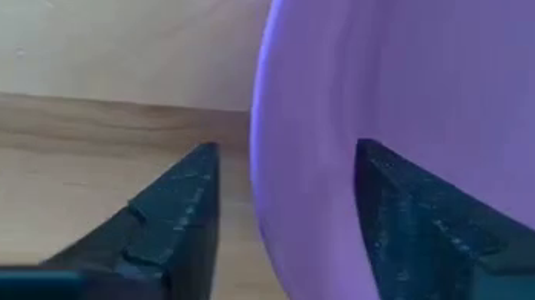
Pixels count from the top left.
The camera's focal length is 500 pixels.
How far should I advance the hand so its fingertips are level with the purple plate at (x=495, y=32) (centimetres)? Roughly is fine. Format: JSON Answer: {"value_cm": 2}
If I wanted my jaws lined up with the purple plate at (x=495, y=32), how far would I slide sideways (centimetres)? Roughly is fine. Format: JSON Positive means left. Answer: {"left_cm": -5}
